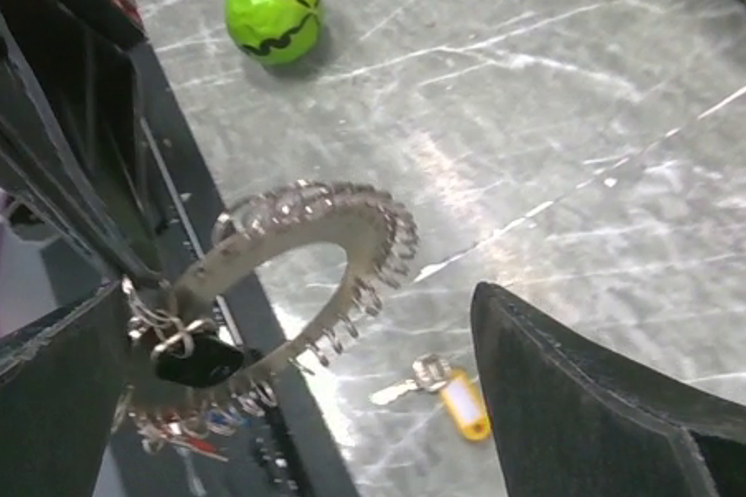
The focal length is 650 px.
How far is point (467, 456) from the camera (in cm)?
41.3
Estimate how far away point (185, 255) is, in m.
0.53
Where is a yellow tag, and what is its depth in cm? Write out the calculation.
Position in the image: (464, 402)
Endpoints: (452, 377), (483, 439)
Apparent span = sqrt((483 - 452)^2 + (439 - 377)^2) = 69 px
Actual span ≈ 4.2 cm
Depth = focal length * actual span / apparent span = 650 * 4.2 / 69 = 39.6 cm
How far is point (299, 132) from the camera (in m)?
0.54
